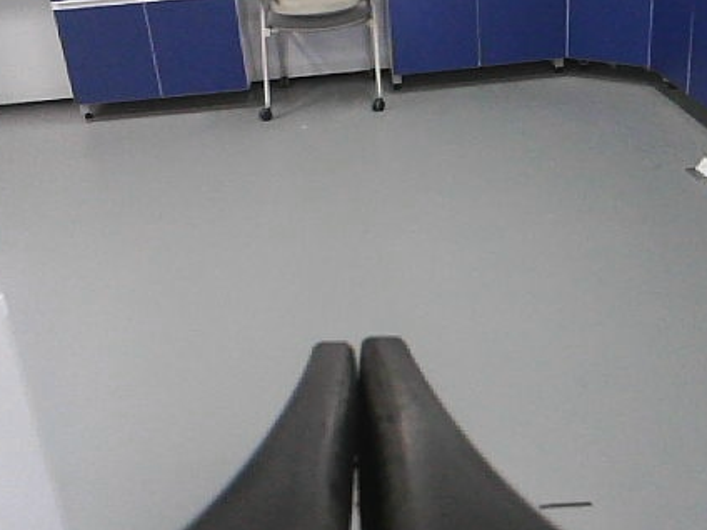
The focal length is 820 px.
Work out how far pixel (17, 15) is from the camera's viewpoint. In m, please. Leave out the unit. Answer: 3.74
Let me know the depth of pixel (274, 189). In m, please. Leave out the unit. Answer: 2.75
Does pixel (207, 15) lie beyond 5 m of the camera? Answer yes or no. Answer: No
